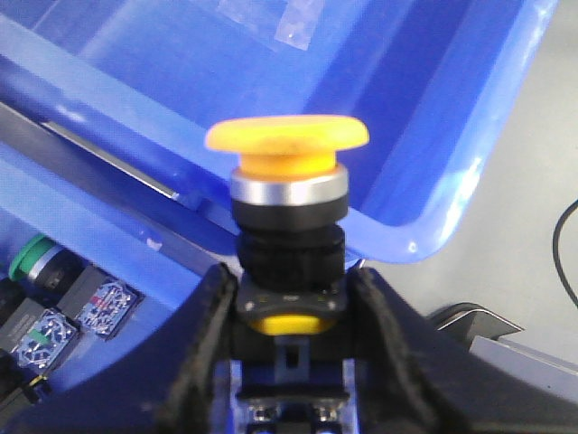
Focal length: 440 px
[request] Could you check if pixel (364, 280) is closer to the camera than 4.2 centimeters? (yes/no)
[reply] no
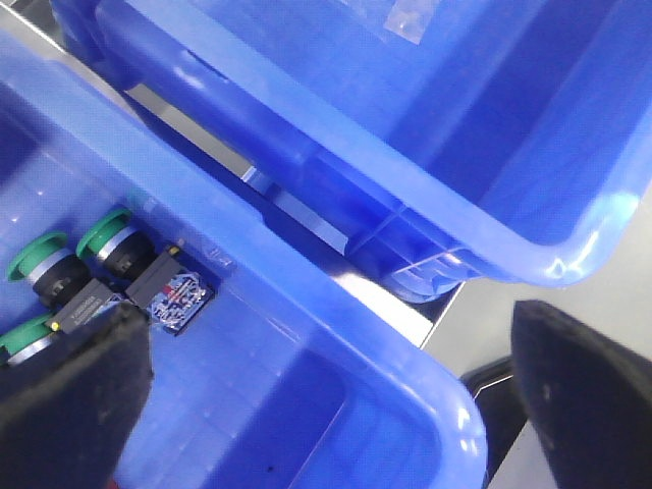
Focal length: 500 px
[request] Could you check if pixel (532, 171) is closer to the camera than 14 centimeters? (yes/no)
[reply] no
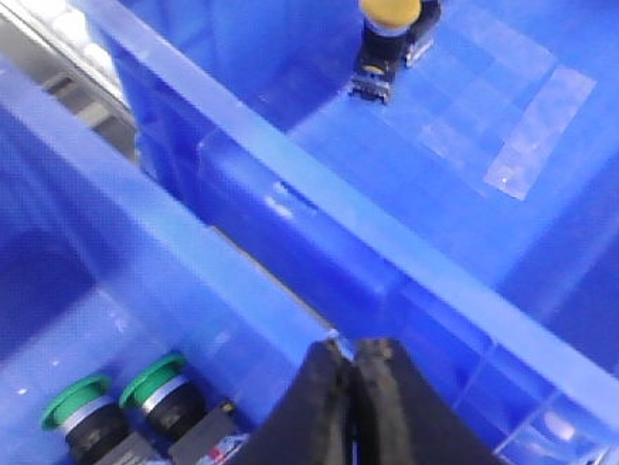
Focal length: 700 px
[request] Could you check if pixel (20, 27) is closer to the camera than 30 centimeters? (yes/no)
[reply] no
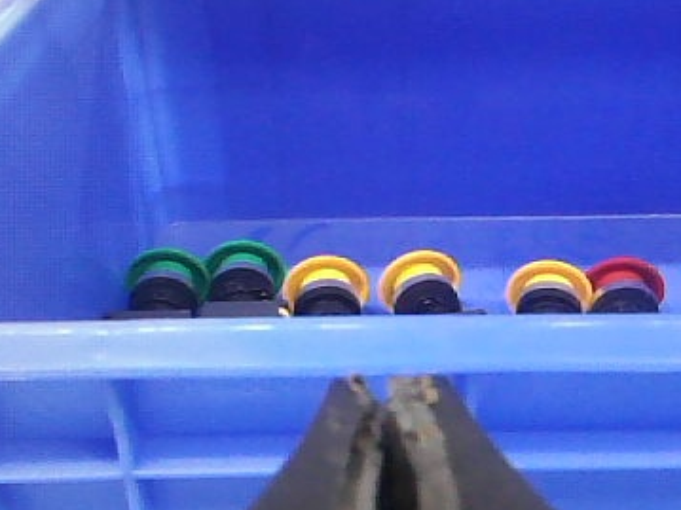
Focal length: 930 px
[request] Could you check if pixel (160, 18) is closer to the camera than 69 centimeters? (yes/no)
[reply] yes
